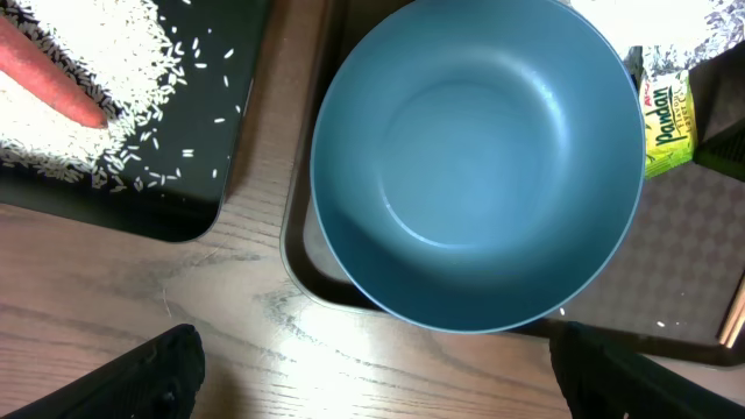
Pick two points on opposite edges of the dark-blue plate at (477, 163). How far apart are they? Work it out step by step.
True size ≈ 20.1 cm
Opposite edges: (310, 166), (644, 166)
Size in pixels = 644 - 310 = 334 px
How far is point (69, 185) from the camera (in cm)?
24.1
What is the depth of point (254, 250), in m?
0.267
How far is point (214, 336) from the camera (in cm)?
27.6
